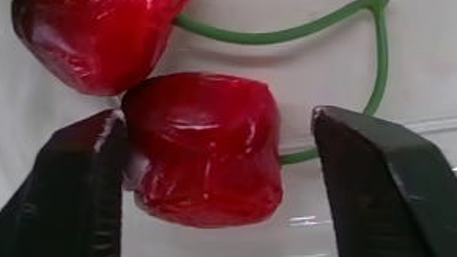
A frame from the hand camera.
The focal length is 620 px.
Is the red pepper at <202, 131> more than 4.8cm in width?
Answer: Nope
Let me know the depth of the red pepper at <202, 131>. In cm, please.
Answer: 10.0cm
